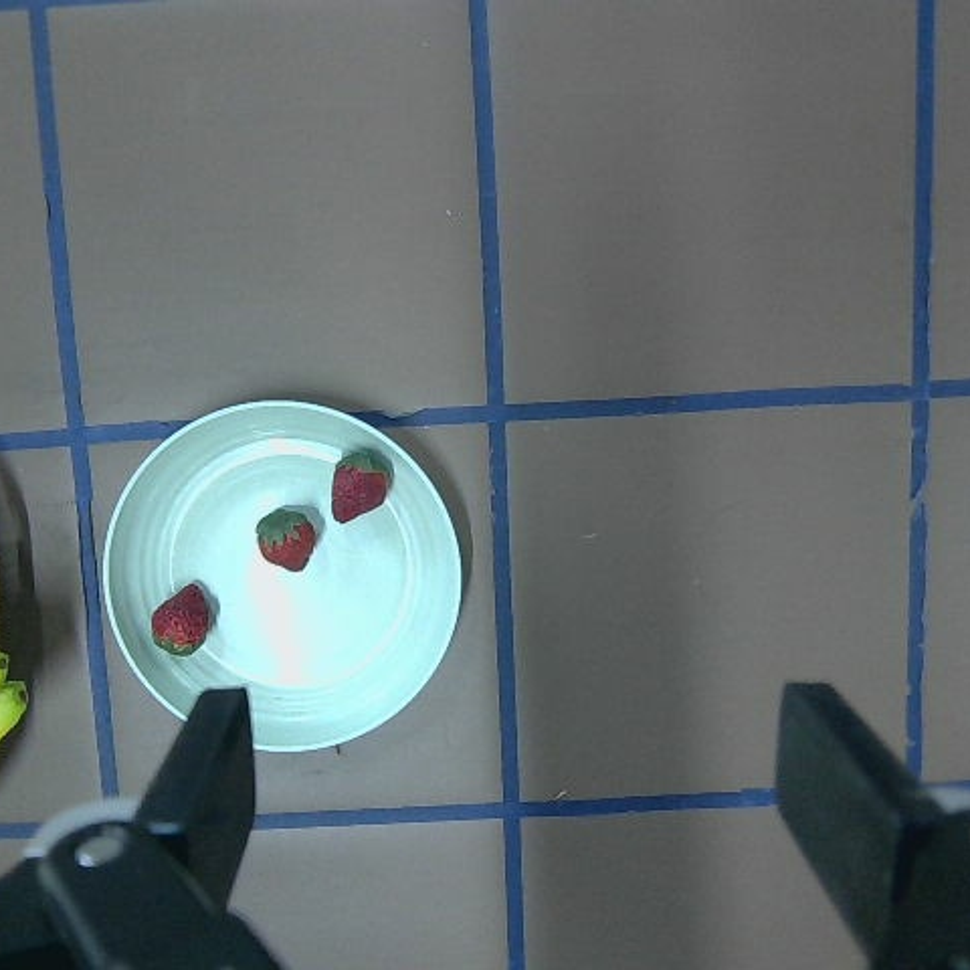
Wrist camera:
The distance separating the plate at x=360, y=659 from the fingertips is 15.6 in.
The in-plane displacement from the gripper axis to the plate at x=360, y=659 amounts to 2.7 in left and 5.6 in down.
